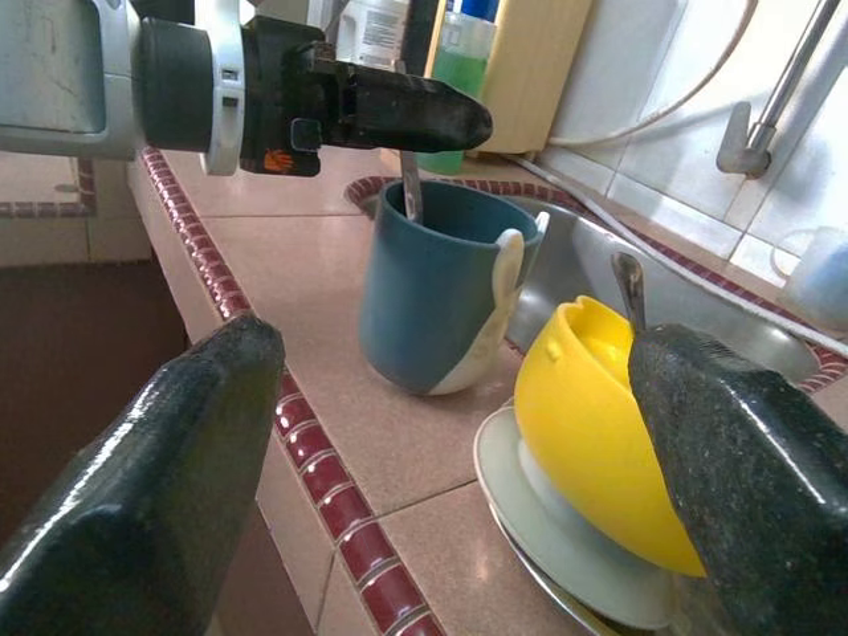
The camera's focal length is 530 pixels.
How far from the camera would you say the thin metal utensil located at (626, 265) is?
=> approximately 28.6 centimetres
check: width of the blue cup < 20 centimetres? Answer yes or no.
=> yes
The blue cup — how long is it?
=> approximately 11.6 centimetres
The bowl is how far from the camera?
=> approximately 16.6 centimetres
